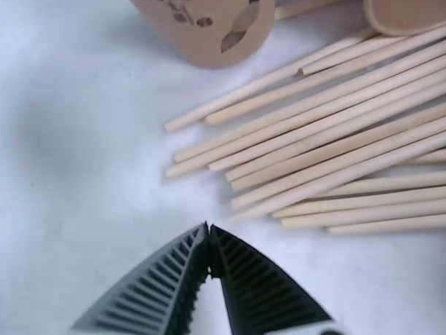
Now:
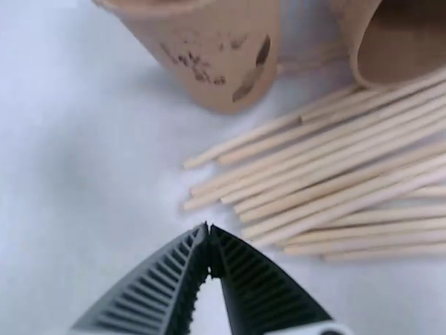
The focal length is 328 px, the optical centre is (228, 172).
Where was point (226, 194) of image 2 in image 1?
[215, 160]
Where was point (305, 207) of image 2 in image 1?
[305, 174]
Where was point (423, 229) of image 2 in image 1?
[435, 197]
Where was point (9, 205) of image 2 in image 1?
out of view
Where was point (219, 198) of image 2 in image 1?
[207, 164]
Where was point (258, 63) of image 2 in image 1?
[252, 2]
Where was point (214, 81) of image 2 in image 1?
[198, 22]
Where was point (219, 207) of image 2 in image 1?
[207, 175]
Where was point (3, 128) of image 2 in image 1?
out of view
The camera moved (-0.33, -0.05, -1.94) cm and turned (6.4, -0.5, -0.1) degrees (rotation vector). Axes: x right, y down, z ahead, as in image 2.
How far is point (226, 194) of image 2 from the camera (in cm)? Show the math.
Same point in image 1: (215, 160)
Lens distortion: small
Corrected for the turn = (215, 160) rotated by (-6.4, 0.5, 0.1) degrees = (218, 197)
Disparity in x = 218 - 226 = -8 px, too small to triangulate
Depth: about 16.6 cm
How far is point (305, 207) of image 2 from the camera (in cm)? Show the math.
Same point in image 1: (305, 174)
Lens distortion: small
Corrected for the turn = (305, 174) rotated by (-6.4, 0.5, 0.1) degrees = (309, 211)
Disparity in x = 309 - 305 = 4 px, too small to triangulate
Depth: about 15.9 cm
